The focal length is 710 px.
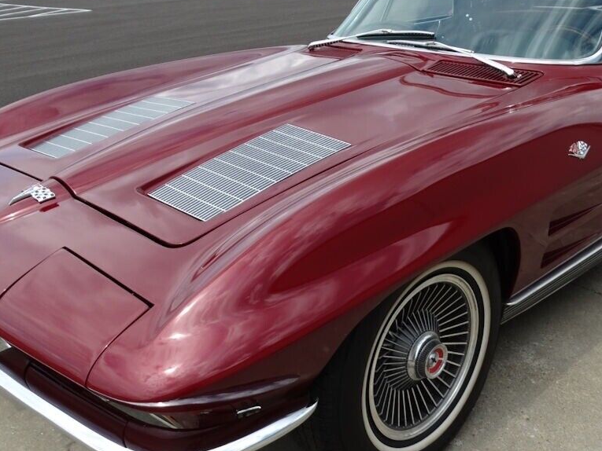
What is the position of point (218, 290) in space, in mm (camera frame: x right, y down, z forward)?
(-184, 146, 1606)

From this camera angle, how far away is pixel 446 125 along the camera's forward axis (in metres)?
2.17

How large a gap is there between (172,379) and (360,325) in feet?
1.64

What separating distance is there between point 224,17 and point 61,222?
11.1 m

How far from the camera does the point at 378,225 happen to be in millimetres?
1764

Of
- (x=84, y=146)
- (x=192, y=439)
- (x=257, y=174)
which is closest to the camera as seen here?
(x=192, y=439)

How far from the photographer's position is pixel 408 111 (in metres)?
2.33

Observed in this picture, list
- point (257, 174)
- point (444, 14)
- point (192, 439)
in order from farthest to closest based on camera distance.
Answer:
point (444, 14) > point (257, 174) > point (192, 439)

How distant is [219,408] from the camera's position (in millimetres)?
1556

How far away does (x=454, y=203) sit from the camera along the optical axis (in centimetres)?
192

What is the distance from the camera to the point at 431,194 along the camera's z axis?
1.88 meters

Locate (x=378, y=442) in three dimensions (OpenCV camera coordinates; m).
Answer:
(0.22, 0.61, 1.96)

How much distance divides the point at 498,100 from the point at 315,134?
0.64 meters

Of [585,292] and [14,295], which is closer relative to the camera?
[14,295]

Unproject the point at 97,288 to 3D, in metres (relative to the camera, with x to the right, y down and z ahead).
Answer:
(-0.48, 0.15, 1.73)

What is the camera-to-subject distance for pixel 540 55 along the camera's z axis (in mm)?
2740

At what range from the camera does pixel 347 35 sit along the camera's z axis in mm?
3344

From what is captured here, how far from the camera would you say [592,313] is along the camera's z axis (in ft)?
9.62

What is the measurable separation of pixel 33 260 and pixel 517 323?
1909 millimetres

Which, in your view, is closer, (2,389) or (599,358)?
(2,389)

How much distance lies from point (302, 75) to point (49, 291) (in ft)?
4.74

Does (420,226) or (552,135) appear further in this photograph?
(552,135)

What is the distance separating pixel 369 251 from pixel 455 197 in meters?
0.35
